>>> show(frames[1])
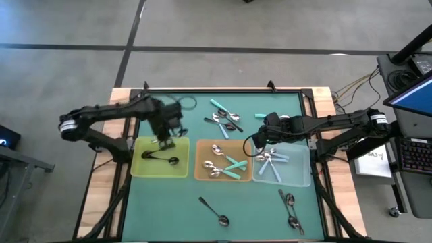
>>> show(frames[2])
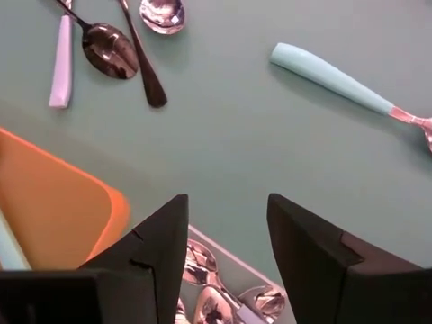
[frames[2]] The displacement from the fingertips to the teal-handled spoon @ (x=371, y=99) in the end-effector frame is 12.7 centimeters to the right, 1.9 centimeters up and 15.4 centimeters forward.
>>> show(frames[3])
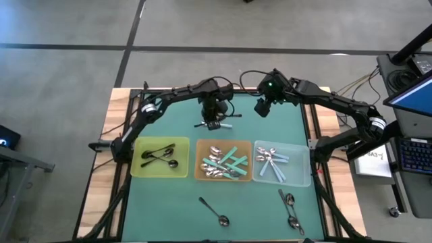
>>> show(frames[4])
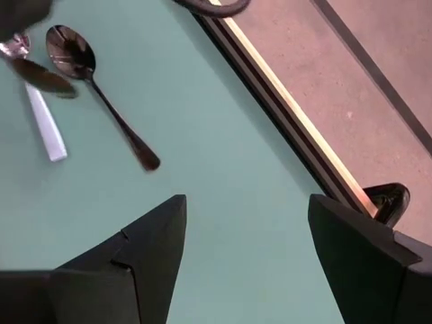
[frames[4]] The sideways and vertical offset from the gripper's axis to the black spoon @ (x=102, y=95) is 14.1 centimeters to the left and 1.4 centimeters up.
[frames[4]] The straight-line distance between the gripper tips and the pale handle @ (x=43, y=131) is 25.6 centimeters.
